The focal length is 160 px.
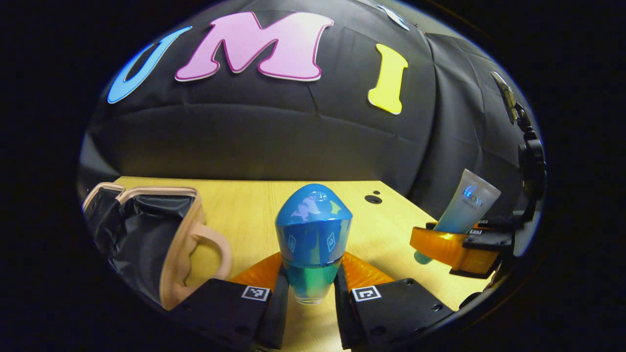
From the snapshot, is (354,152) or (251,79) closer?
(251,79)

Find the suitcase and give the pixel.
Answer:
(146, 235)

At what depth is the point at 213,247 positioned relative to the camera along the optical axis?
19.0 centimetres

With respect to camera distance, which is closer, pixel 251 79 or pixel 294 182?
pixel 251 79

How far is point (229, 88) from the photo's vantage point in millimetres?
262

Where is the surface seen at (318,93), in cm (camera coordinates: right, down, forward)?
(0.5, -23.9, 33.7)

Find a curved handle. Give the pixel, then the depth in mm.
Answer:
(212, 250), 185 mm

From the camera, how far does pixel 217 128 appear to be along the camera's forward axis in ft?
1.04

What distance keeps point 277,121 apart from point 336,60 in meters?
0.24

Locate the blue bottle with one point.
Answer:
[313,242]

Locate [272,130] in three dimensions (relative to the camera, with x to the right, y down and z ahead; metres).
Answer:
(-0.110, -0.137, 0.368)

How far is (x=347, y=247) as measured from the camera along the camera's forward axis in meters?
0.26

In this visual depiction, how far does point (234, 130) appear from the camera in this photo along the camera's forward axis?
0.34 metres

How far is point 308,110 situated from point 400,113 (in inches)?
12.31

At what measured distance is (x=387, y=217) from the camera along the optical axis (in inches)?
14.42

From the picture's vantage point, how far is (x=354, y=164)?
0.51 meters

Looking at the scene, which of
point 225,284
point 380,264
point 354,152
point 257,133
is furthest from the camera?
point 354,152

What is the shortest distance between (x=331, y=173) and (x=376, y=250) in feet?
1.03

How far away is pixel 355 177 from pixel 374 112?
0.845 feet

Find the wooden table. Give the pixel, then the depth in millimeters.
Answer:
(254, 209), 329 millimeters

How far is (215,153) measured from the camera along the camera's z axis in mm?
360
